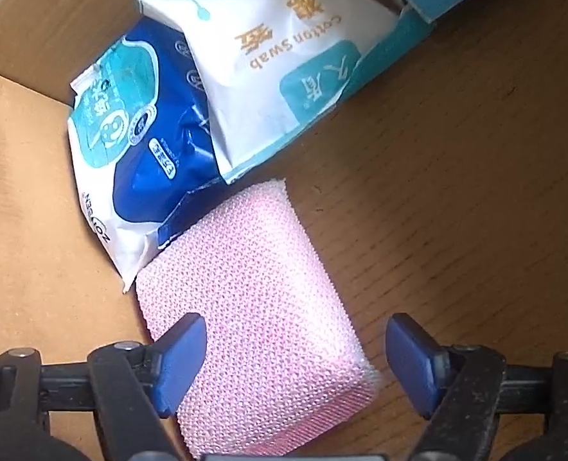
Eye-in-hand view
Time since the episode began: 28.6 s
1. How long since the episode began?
It has been 28.6 s since the episode began.
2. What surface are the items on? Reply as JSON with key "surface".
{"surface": "brown wood-grain surface"}
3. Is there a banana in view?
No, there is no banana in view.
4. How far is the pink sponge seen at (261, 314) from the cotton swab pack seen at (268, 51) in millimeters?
104 millimetres
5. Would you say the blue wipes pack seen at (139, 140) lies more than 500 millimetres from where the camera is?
No
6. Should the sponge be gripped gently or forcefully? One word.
Gently
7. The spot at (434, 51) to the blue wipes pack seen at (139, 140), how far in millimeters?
135 millimetres
